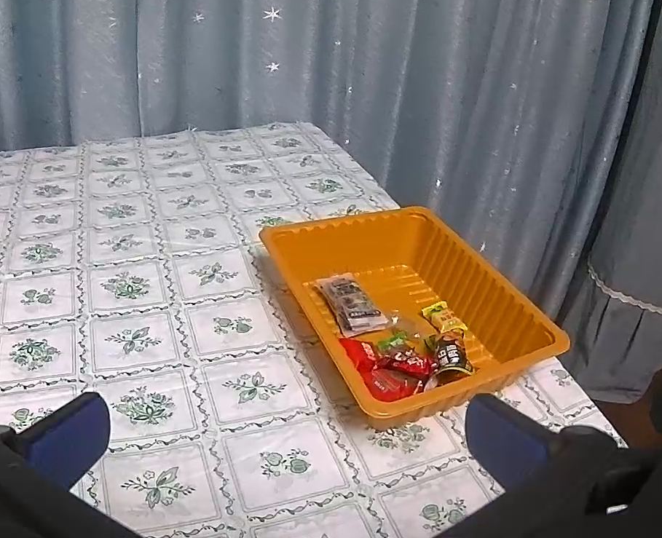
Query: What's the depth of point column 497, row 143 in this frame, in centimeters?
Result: 139.0 cm
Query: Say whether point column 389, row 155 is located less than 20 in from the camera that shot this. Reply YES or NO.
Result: NO
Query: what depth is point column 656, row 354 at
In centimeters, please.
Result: 142.9 cm
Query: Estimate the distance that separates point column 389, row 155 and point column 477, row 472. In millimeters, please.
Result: 938 mm
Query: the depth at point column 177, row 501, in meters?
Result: 0.370 m
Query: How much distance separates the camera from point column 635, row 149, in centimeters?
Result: 124.1 cm
